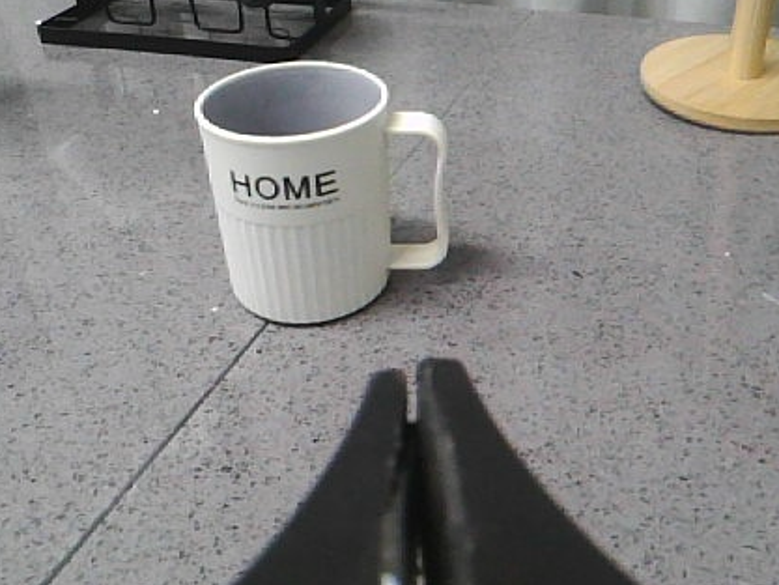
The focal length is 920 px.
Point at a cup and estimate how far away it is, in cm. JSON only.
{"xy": [268, 165], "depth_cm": 36.8}
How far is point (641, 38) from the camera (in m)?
0.696
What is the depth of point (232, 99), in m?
0.415
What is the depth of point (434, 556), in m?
0.090
